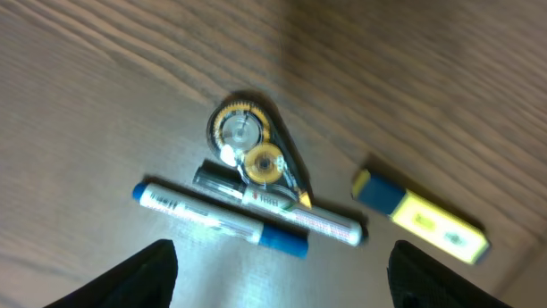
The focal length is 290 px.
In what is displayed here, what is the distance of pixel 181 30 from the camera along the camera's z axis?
0.204 meters

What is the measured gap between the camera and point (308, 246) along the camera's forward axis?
0.228 metres

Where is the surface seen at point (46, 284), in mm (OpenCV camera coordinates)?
(-197, 114, 255)

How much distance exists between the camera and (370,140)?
0.216 metres

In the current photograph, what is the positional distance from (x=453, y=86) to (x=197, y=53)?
185mm

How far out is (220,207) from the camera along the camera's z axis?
23.0 cm

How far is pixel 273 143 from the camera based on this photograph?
0.685 feet

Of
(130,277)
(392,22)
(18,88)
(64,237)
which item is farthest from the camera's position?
(64,237)

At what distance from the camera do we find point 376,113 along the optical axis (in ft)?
0.693

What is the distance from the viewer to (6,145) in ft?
0.748

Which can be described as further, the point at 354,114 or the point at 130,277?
the point at 354,114

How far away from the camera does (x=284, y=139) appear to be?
218 mm

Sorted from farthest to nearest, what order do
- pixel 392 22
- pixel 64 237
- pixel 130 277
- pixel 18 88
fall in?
pixel 64 237 → pixel 18 88 → pixel 392 22 → pixel 130 277

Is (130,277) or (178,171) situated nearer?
(130,277)

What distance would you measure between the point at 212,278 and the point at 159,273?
7.01 inches

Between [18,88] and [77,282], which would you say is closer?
[18,88]

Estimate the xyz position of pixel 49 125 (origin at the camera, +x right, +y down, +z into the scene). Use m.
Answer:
(-0.171, -0.022, 0.223)

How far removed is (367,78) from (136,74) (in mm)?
167

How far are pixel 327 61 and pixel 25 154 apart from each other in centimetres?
24.2

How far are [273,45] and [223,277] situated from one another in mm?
191

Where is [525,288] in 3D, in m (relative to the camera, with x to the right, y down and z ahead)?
(0.213, 0.114, 0.238)

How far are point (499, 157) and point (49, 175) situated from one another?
350 millimetres

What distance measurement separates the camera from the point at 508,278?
0.237 m
